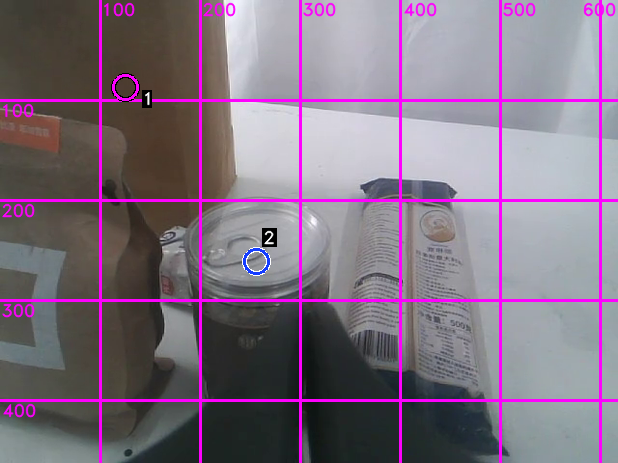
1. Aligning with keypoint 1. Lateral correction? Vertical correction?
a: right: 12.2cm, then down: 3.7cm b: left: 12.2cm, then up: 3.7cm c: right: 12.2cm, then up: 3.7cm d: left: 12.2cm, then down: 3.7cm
b
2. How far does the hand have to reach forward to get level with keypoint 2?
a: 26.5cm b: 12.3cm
b
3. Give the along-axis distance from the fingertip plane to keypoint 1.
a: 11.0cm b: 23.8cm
b
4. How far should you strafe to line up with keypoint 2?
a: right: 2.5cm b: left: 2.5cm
b
